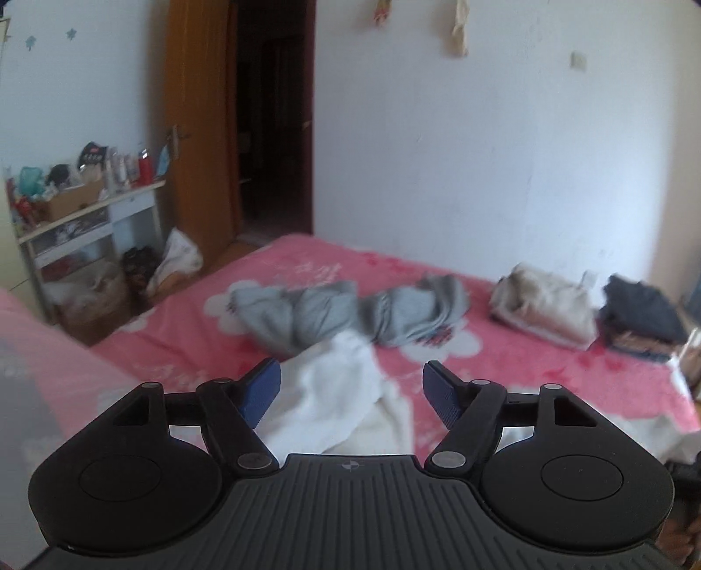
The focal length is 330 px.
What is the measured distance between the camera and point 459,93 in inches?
53.32

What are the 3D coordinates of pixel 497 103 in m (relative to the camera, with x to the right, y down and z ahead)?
(0.687, -0.900, 1.294)

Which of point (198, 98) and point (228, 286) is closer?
point (228, 286)

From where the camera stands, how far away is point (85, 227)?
113.2 centimetres

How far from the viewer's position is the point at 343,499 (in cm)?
5.2

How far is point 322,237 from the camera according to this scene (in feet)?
6.875

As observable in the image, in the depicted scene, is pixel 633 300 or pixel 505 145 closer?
pixel 633 300

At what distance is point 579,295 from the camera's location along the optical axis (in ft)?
2.490

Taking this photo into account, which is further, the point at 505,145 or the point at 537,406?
the point at 505,145

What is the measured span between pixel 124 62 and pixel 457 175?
2079 millimetres

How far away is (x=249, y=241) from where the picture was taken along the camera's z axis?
8.049ft

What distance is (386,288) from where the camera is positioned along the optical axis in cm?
91.4

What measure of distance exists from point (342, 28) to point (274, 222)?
1.602 metres

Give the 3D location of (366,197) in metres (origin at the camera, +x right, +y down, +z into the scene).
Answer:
(0.067, -0.533, 1.844)

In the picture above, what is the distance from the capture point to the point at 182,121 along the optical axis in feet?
4.864

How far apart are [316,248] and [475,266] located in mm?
980

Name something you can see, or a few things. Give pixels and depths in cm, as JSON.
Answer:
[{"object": "pink flowered bed cover", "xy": [525, 368], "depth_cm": 63.6}, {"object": "open wooden door", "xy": [197, 132], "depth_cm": 167.4}, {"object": "cluttered white shelf", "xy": [88, 219], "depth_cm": 113.9}, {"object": "grey garment", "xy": [351, 311], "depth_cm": 72.0}, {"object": "crumpled white garment", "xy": [333, 395], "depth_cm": 43.6}]

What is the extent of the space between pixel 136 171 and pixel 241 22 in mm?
1531
